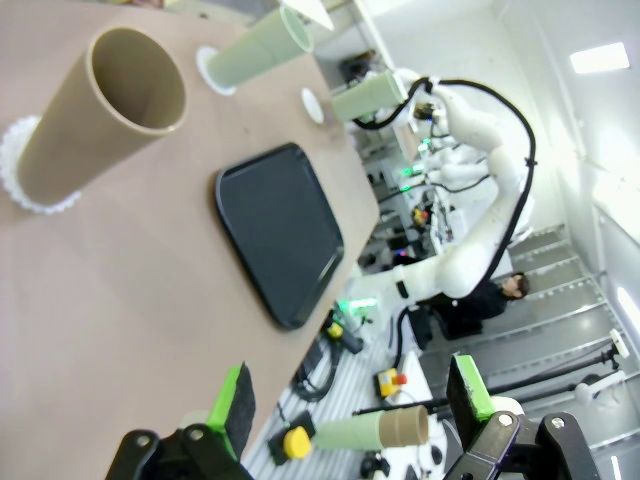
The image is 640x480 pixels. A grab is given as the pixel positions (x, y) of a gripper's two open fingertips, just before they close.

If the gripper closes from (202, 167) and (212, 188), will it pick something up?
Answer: No

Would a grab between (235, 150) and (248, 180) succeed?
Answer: Yes

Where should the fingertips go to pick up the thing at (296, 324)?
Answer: [[225, 161], [233, 180]]

